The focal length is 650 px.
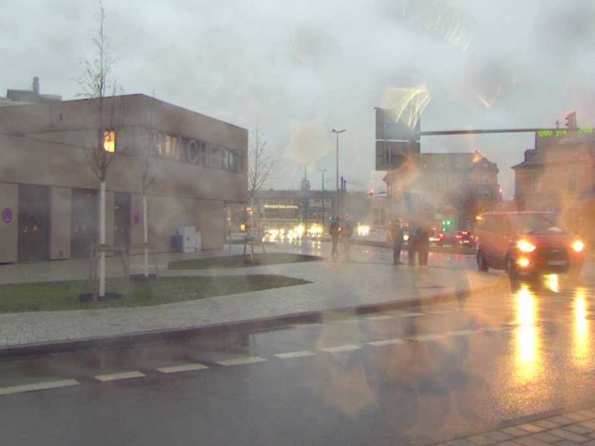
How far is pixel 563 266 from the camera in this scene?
63.2ft

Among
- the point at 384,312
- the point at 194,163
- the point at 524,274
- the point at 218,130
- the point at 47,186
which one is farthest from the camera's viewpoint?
the point at 218,130

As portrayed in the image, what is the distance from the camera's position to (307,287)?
1403cm

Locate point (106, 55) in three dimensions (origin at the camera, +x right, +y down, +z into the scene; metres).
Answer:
(-4.05, -3.40, 13.23)

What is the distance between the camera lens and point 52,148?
24.8m

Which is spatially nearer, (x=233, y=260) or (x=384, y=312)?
(x=384, y=312)

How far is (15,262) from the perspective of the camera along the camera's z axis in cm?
2239

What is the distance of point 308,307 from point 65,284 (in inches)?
363

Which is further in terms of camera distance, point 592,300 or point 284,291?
point 592,300

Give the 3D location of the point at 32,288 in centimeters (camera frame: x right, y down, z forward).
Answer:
(-672, 160, 1586)

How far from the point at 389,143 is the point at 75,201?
1336cm

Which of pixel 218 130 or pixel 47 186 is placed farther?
pixel 218 130

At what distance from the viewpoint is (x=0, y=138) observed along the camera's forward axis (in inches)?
872

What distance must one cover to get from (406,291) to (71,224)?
58.8 ft

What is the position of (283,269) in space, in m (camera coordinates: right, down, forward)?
(-0.48, 1.40, 20.38)

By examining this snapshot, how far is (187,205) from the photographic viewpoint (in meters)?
35.3

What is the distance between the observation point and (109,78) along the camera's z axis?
13.3m

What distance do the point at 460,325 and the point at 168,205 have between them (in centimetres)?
2614

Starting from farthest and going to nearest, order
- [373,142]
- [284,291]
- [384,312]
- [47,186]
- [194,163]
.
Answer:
[194,163]
[373,142]
[47,186]
[284,291]
[384,312]

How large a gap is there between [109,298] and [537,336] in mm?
12888

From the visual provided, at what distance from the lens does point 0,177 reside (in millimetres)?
22281

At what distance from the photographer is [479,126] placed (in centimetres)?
2749

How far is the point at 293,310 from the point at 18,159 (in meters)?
16.5
